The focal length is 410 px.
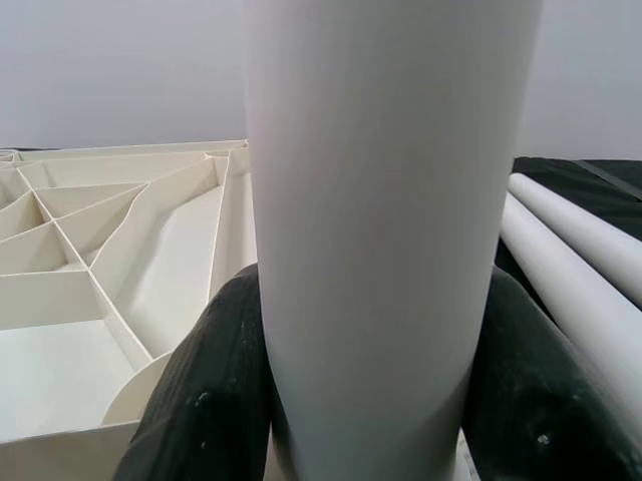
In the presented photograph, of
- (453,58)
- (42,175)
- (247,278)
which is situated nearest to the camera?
(453,58)

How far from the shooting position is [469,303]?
5.8 centimetres

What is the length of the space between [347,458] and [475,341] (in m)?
0.028

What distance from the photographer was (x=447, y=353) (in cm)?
5.8

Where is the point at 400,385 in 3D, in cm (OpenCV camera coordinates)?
(1.2, 2.2, 5.8)

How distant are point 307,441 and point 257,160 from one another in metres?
0.045

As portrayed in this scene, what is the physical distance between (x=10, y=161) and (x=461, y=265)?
40.3 cm

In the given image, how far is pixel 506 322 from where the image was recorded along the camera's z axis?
61 millimetres

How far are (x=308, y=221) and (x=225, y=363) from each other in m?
0.024

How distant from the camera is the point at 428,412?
61mm

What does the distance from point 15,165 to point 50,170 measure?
0.99 inches

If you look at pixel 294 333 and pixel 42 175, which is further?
pixel 42 175

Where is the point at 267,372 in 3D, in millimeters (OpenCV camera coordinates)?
(-9, 22, 65)

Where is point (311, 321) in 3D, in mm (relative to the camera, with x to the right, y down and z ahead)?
(-1, 12, 57)

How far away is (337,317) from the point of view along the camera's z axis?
55mm

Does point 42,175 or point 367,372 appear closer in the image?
point 367,372

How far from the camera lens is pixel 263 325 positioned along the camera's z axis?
0.214ft

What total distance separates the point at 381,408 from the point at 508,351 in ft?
0.066

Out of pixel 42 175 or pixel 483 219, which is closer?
pixel 483 219

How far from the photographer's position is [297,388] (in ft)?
0.204

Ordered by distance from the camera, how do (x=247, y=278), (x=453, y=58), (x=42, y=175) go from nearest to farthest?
(x=453, y=58), (x=247, y=278), (x=42, y=175)

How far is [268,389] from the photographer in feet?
0.217

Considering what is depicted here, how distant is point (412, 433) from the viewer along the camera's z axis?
0.203ft
